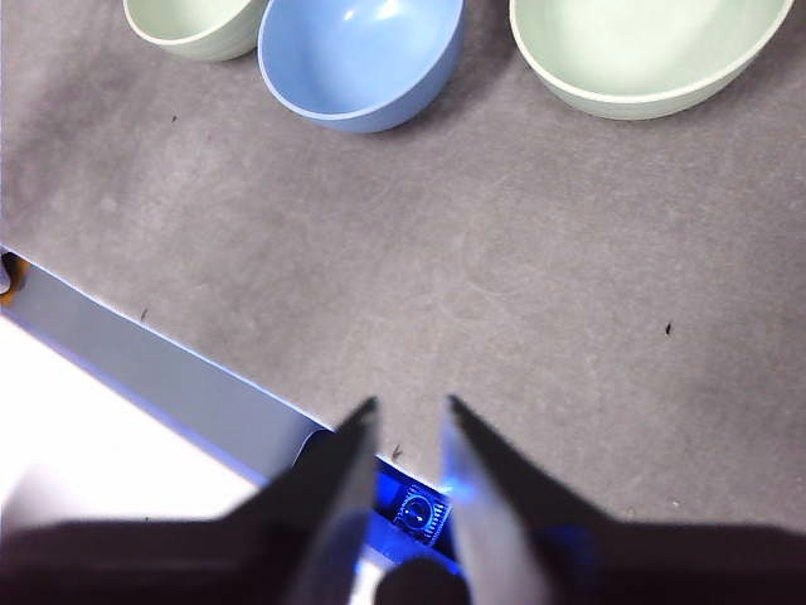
[INFO] wrist image vertical delta from the gripper's centerline to the blue bowl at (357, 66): up by 81 mm
[INFO] camera-to-blue bowl distance: 401 mm
[INFO] gripper lateral delta to the blue bowl: left by 38 mm
